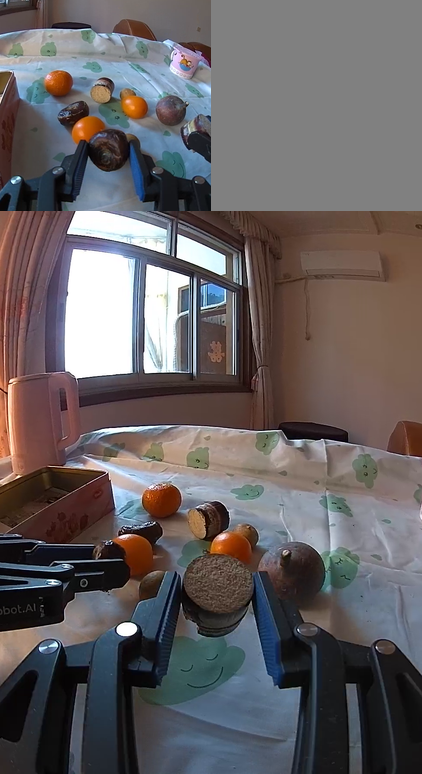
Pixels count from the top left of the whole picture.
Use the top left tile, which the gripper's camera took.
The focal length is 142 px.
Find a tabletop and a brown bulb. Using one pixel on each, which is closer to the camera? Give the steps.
Tabletop: at (135, 69), depth ≈ 34.9 cm
Brown bulb: at (109, 152), depth ≈ 10.7 cm
Compare the depths: 10.7 < 34.9
Answer: brown bulb
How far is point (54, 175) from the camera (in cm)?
7.1
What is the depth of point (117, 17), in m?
2.061
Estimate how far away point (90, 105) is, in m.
0.213
